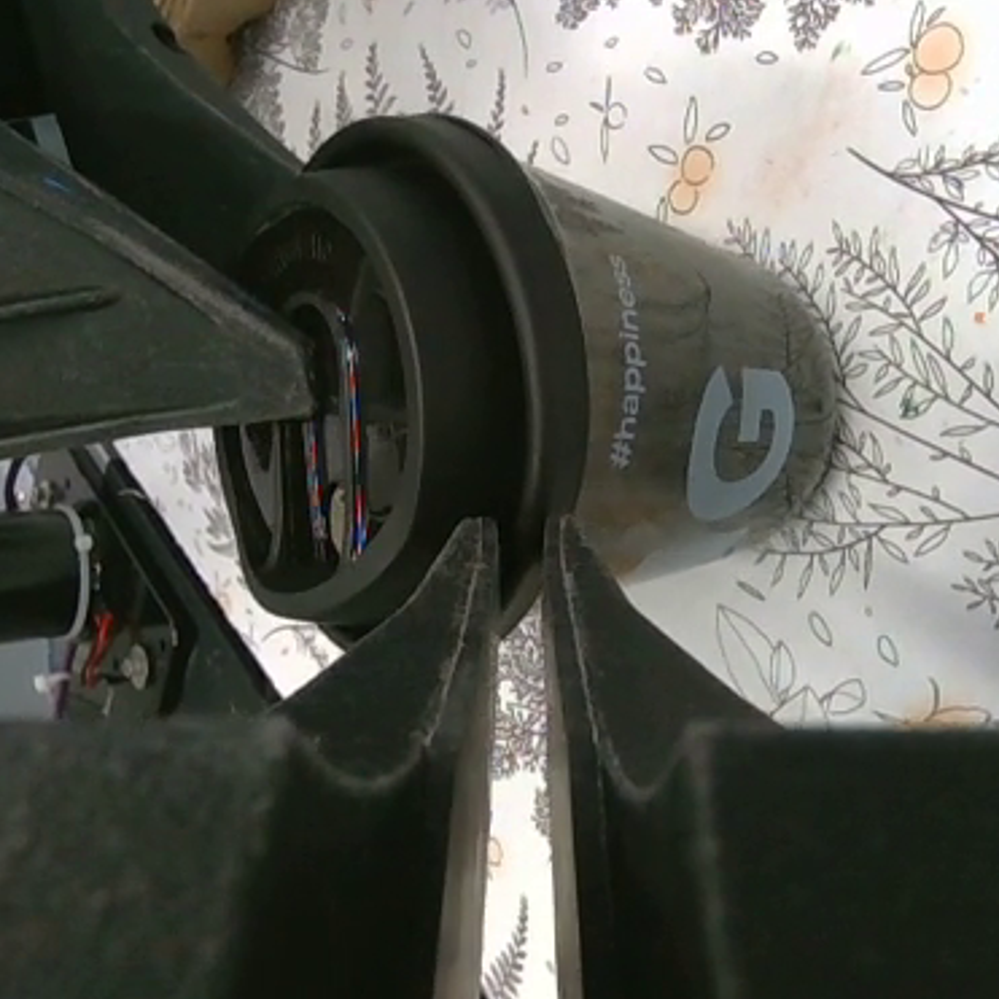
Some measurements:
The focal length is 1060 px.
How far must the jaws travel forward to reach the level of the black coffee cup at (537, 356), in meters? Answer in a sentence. The fingertips would draw level with the black coffee cup at (537, 356) after a forward move of 0.019 m.
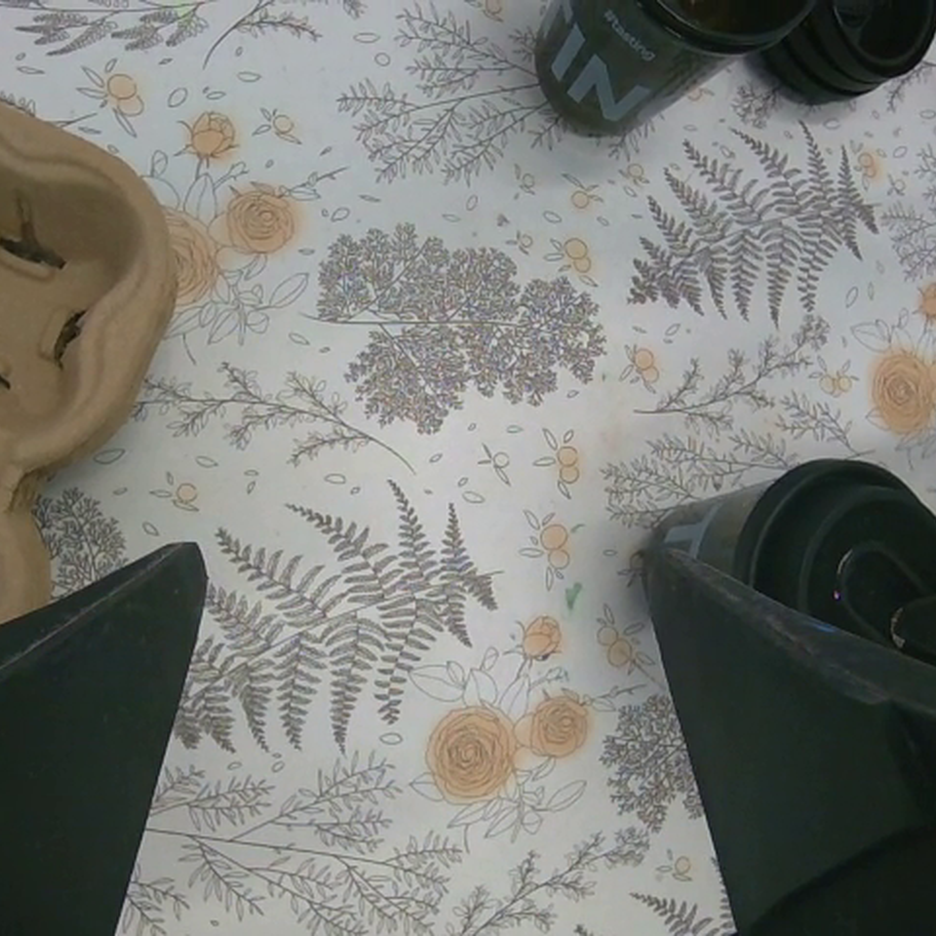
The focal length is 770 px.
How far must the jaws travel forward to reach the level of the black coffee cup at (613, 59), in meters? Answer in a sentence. The fingertips would draw level with the black coffee cup at (613, 59) after a forward move of 0.227 m.
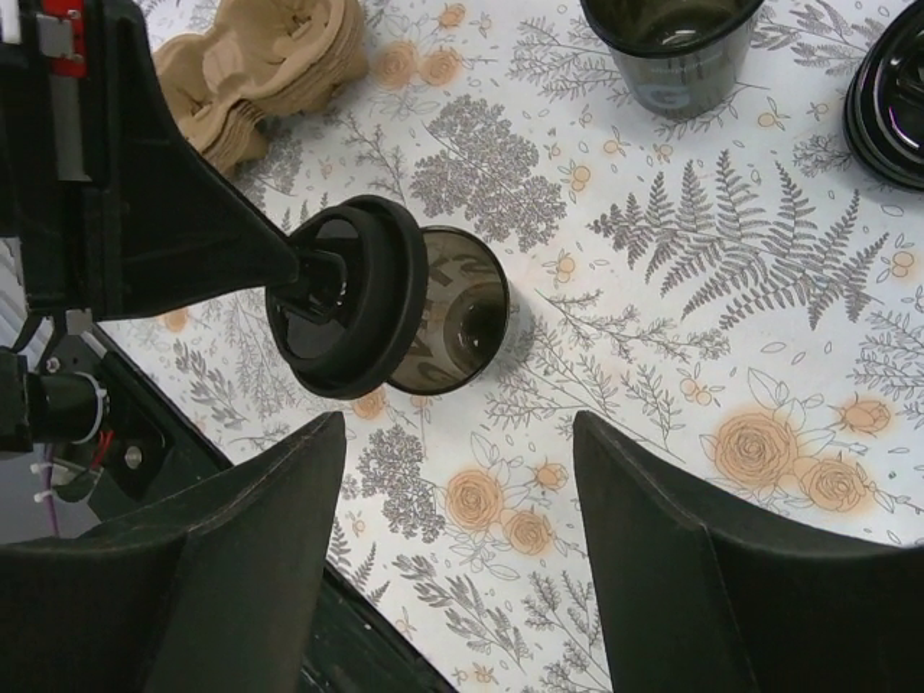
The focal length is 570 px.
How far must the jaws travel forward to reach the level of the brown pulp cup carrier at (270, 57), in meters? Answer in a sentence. The fingertips would draw level with the brown pulp cup carrier at (270, 57) after a forward move of 0.373 m.
